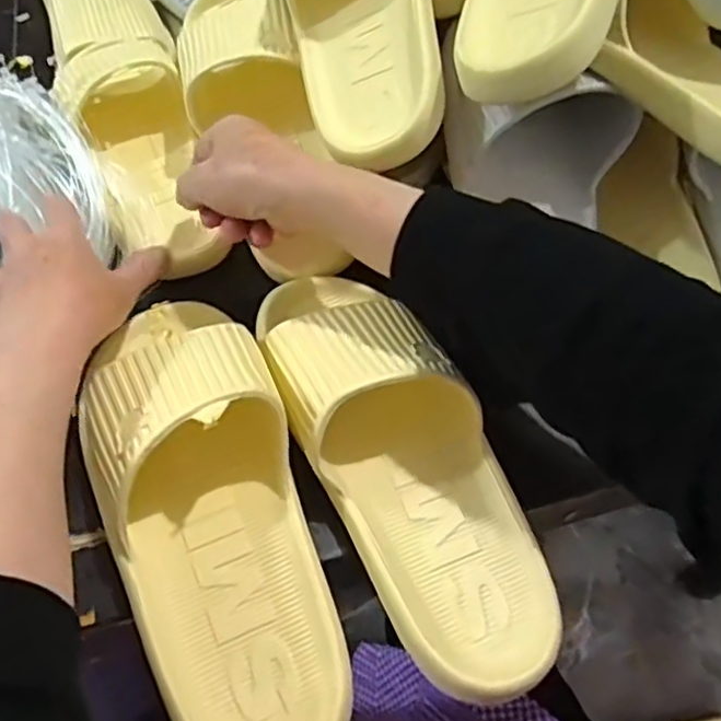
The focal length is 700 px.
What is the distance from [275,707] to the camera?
328mm

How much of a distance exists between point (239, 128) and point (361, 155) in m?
0.07

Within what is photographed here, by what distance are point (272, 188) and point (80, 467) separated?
182 mm

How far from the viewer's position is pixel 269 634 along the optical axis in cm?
34.3

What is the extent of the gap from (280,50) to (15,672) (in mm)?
386

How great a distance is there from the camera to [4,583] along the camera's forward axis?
27.0cm

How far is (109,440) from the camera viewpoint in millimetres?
351

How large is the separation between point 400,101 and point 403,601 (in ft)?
0.92

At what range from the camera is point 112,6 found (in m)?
0.59

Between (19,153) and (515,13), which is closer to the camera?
(515,13)

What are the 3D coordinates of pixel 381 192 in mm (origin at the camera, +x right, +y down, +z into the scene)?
(10, -88, 355)

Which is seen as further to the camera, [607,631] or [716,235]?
[607,631]

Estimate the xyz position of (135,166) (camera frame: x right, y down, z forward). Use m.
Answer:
(-0.167, -0.143, 0.497)

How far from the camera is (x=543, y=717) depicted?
610 millimetres

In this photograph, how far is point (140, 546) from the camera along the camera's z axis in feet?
1.16

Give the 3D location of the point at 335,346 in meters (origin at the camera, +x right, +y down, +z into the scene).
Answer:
(-0.014, -0.009, 0.385)

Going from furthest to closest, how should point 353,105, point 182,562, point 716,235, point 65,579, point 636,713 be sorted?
point 636,713
point 716,235
point 353,105
point 182,562
point 65,579

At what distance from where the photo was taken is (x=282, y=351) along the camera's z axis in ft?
1.29

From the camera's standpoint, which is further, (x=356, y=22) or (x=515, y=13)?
(x=356, y=22)

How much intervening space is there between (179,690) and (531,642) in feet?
0.53

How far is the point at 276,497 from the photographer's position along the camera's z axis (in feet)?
1.22

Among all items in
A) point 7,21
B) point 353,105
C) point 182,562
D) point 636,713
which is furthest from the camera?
point 636,713

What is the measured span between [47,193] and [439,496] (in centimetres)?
35.1
